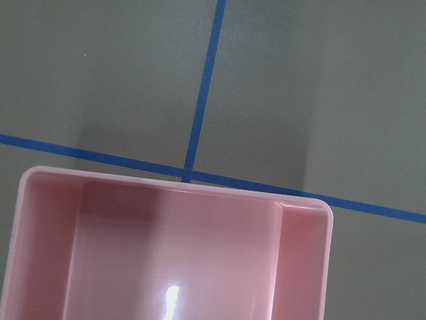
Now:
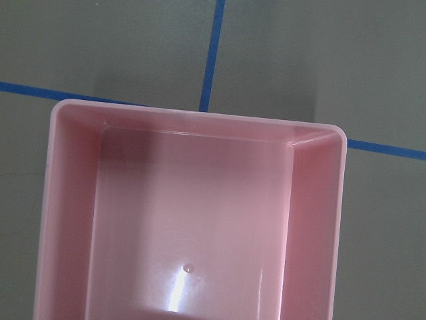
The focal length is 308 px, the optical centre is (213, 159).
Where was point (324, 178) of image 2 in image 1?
[311, 251]
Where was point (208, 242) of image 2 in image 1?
[188, 305]
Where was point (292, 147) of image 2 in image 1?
[281, 206]
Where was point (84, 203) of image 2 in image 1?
[58, 263]
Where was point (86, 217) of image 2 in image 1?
[59, 277]
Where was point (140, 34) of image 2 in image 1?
[127, 85]
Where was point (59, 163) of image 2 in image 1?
[27, 230]
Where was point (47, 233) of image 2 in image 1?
[9, 308]
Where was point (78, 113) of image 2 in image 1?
[51, 177]
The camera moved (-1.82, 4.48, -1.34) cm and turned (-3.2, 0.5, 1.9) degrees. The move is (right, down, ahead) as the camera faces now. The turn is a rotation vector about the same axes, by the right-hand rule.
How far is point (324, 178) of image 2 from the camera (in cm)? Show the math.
Same point in image 1: (311, 251)
Lens distortion: small
With the camera's turn undone = (311, 251) rotated by (3.2, -0.5, -1.9) degrees = (309, 229)
Shift in y = 229 - 178 = 51 px
Pixels from centre = 229 - 159 = 70 px
Depth = (focal length * move down - pixels from centre * move ahead) / shift = (308 * 4.48 - 70 * (-1.34)) / 51 = (1379.84 - (-93.8)) / 51 = 1473.64 / 51 = 28.9 cm
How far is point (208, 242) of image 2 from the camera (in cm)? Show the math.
Same point in image 1: (188, 305)
Lens distortion: small
With the camera's turn undone = (188, 305) rotated by (3.2, -0.5, -1.9) degrees = (190, 285)
Shift in y = 285 - 242 = 43 px
Pixels from centre = 285 - 159 = 126 px
Depth = (focal length * move down - pixels from centre * move ahead) / shift = (308 * 4.48 - 126 * (-1.34)) / 43 = (1379.84 - (-168.84)) / 43 = 1548.68 / 43 = 36.0 cm
